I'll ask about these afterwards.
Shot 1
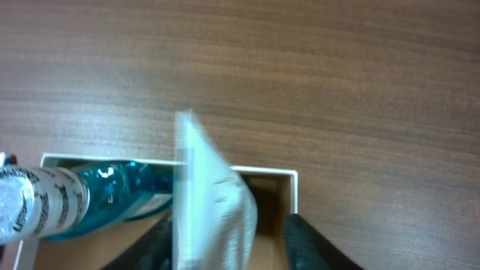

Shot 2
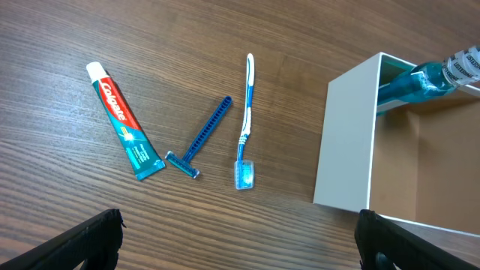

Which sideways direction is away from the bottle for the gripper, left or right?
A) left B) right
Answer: A) left
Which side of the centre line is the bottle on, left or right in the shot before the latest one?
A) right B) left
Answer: B) left
